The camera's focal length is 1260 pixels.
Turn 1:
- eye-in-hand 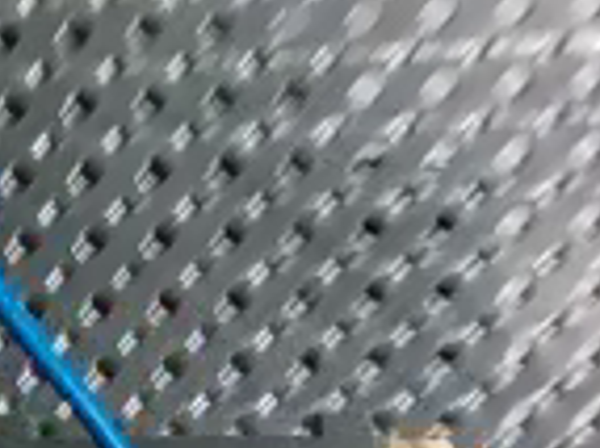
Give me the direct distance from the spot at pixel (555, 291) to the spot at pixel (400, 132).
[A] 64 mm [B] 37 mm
[A]
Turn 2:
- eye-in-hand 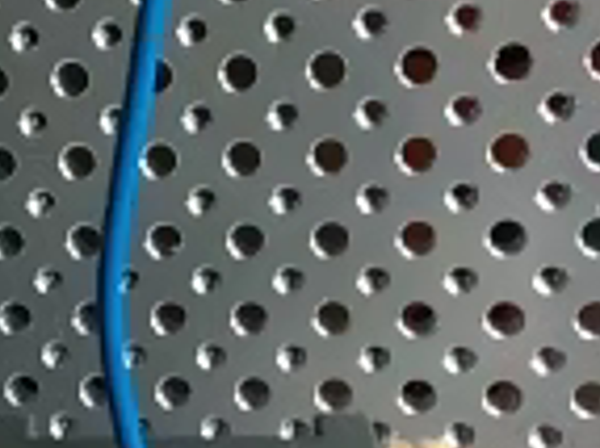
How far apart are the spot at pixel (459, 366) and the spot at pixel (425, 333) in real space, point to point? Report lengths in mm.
12 mm
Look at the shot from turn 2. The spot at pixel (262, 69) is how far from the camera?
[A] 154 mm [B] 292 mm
[B]
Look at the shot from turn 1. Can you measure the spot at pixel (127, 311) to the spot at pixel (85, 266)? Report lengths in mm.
18 mm
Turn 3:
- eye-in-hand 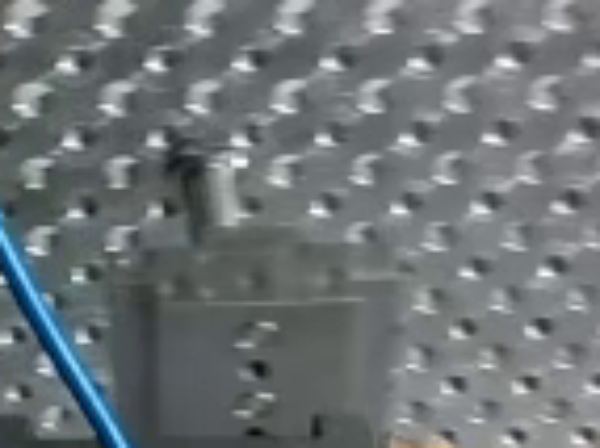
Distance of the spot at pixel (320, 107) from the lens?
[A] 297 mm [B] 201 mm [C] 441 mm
[A]
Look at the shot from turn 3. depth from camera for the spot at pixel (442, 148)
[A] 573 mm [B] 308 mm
[B]
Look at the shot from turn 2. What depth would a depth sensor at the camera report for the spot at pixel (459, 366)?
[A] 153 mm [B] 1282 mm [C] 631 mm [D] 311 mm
[D]
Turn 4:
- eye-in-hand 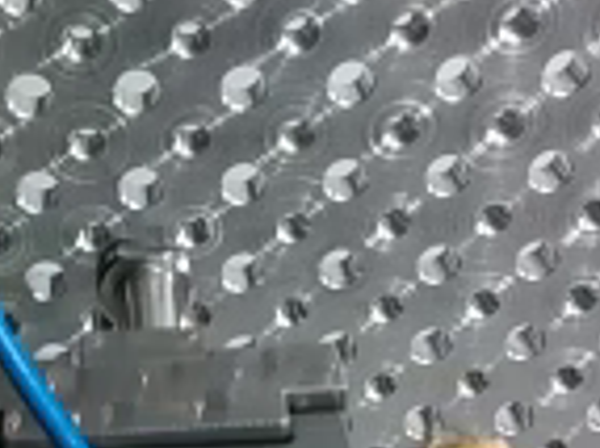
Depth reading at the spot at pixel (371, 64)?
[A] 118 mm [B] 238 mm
[B]
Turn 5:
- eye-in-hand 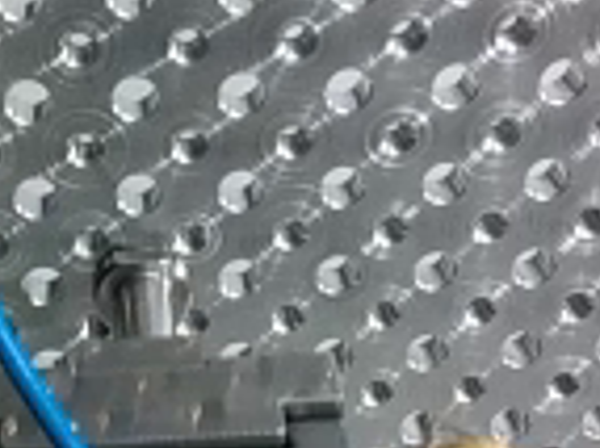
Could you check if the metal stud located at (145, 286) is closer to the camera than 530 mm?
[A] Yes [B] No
[A]
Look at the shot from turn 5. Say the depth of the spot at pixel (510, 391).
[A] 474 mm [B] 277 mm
[B]
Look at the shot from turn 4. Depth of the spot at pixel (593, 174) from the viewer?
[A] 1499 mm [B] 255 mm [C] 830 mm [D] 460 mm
[B]
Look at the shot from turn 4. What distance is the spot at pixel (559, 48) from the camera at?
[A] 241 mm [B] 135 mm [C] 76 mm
[A]
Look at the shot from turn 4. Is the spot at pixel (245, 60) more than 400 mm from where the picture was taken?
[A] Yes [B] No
[B]
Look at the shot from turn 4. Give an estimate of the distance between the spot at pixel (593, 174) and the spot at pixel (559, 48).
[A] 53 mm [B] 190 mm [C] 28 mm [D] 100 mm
[C]
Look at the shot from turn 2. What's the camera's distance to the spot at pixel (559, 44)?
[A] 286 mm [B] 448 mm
[A]
